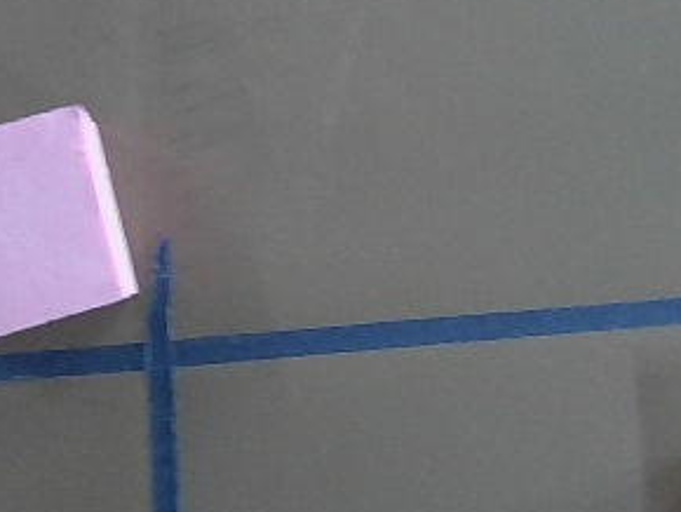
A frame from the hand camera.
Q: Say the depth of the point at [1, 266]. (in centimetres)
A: roughly 32.5 centimetres
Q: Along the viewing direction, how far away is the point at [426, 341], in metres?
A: roughly 0.388 metres
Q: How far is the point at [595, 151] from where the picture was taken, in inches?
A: roughly 15.6 inches
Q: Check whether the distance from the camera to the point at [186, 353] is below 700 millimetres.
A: yes
